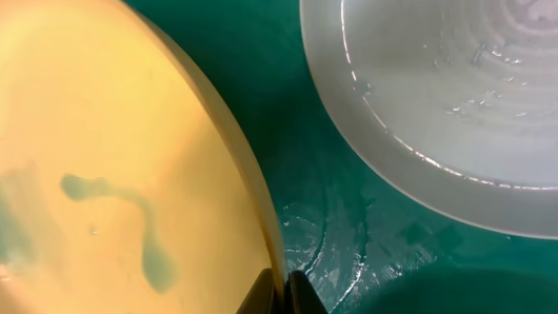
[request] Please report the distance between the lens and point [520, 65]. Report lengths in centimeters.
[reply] Roughly 13.9 cm.
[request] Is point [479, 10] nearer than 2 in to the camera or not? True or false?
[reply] false
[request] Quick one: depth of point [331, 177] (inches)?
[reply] Around 7.0 in.
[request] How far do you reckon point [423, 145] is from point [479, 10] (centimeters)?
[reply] I'd say 5.9 cm.
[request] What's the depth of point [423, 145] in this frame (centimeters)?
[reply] 15.5 cm or so.
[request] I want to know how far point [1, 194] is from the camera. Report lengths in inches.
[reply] It's about 6.2 in away.
